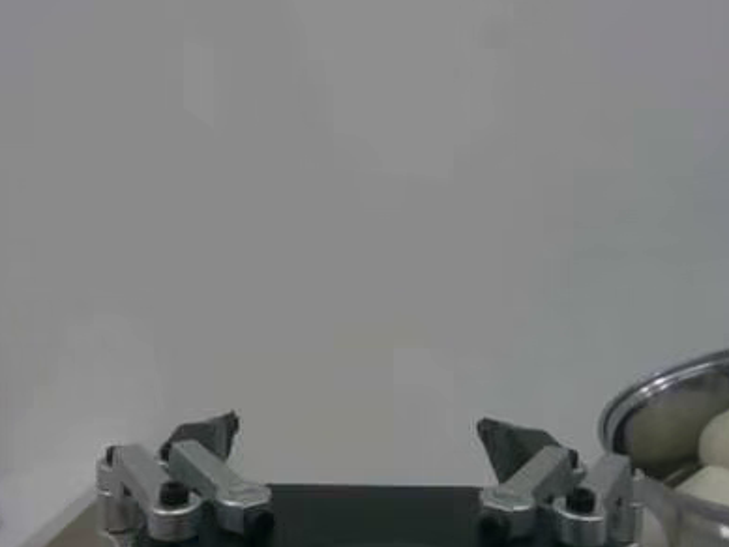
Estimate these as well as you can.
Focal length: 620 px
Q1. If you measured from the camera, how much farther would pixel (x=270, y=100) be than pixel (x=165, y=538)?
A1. 52.8cm.

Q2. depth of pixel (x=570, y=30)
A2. 63.9cm.

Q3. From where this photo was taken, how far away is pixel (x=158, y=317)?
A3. 69.6cm.

